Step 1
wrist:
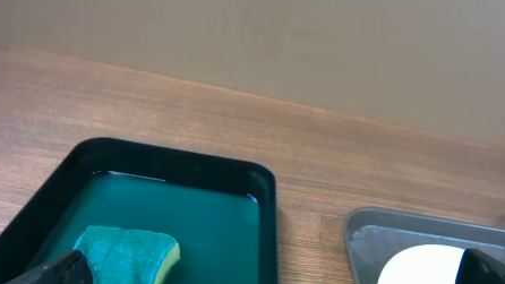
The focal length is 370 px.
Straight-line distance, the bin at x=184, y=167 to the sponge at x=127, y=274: 5 in.
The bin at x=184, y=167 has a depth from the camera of 14 in.
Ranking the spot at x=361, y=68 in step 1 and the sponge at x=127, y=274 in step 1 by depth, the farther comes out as the spot at x=361, y=68 in step 1.
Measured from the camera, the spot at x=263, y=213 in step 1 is 14 in away.
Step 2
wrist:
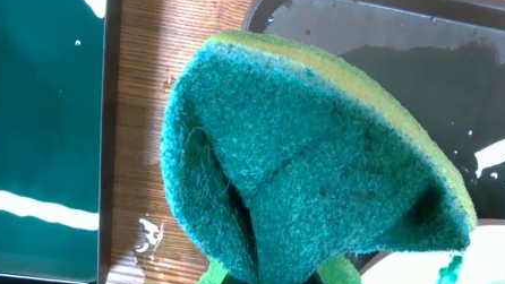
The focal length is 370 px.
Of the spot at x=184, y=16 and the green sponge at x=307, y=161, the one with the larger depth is the spot at x=184, y=16.
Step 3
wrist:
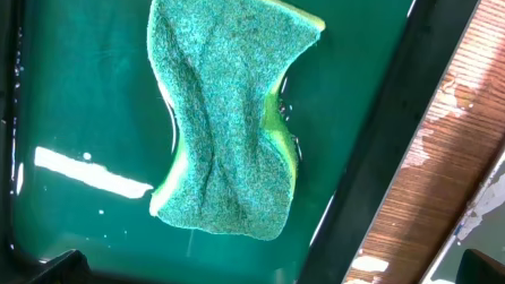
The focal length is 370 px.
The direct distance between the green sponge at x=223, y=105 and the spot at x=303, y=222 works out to 4 in.
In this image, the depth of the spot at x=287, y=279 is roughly 9 in.
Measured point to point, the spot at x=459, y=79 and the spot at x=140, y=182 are 7 in apart.
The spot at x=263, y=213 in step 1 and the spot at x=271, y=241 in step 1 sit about 2 in from each other.
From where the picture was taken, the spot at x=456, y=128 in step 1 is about 25 in away.
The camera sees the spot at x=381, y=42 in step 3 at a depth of 7 in.
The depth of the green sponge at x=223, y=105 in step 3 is 6 in.
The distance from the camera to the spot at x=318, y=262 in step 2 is 3 in.
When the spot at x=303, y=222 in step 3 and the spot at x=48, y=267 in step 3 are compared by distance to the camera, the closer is the spot at x=48, y=267 in step 3.
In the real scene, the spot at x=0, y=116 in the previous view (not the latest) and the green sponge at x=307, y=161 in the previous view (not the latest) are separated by 11 in, point to point.
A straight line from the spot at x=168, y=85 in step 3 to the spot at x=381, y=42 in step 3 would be 4 in long.
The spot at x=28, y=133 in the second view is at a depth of 10 in.
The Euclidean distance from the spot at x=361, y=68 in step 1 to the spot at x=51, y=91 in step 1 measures 18 in.
